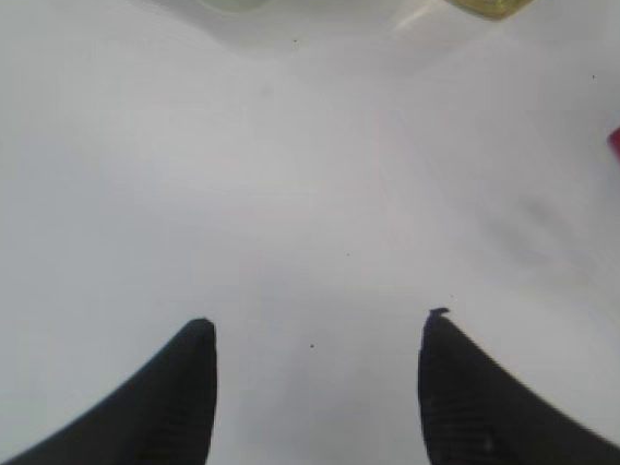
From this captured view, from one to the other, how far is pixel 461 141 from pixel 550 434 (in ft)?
0.85

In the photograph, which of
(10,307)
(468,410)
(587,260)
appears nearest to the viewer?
(468,410)

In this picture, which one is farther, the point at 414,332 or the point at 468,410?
the point at 414,332

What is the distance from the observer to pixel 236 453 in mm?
306

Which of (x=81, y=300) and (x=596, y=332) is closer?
(x=81, y=300)

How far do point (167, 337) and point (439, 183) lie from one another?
0.585 ft

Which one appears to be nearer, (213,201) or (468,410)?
(468,410)

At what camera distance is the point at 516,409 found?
83 mm

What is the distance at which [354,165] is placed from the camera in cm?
30.9

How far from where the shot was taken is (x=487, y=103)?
31.7cm

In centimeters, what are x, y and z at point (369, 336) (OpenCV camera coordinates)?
(3.4, 6.0, 31.3)

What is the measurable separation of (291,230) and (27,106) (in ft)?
0.52

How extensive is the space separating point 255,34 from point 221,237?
0.382 feet

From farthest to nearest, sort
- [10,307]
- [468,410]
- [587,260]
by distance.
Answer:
[587,260]
[10,307]
[468,410]

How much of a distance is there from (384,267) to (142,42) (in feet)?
0.61

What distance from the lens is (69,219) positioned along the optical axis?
29.3 centimetres

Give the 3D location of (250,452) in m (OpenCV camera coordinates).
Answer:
(-0.033, 0.123, 0.306)

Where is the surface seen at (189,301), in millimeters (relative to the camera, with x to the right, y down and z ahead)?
(-67, 39, 301)

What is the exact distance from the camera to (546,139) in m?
0.32

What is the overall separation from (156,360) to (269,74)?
0.766 feet

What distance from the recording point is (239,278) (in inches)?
11.95

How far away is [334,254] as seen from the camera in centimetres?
30.9

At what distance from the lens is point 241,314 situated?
0.998ft
